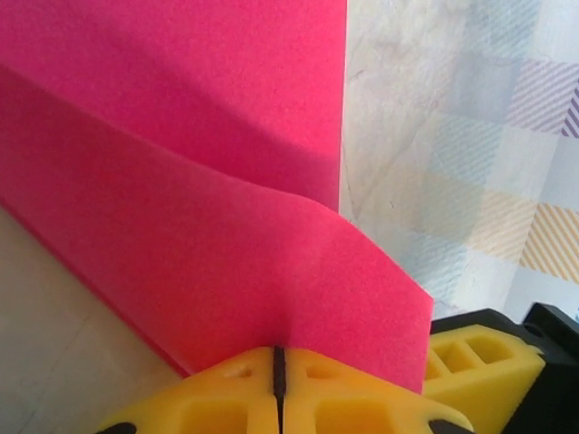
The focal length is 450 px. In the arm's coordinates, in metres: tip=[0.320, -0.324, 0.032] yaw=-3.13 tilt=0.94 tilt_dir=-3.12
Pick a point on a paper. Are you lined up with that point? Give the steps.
Paper: at (142, 103)
Going straight down, the gripper lands at: (233, 348)
Offset right in the picture ~ -0.017 m
Offset up in the picture ~ 0.057 m
Picture right, in the arm's axes = (cos(yaw), sin(yaw)) = (cos(-3.13), sin(-3.13)) = (-1.000, -0.012)
Picture up, in the arm's axes = (-sin(yaw), cos(yaw)) = (0.012, -1.000)
Move = offset right * picture right + offset up * picture up = -0.017 * (-1.000, -0.012) + 0.057 * (0.012, -1.000) = (0.018, -0.057) m
Goal = tip + move = (0.320, -0.324) + (0.018, -0.057) = (0.338, -0.381) m
Length of the move = sqrt(0.018**2 + (-0.057)**2) = 0.060 m
Lined up (within 0.02 m)? 0.060 >= 0.02, so no
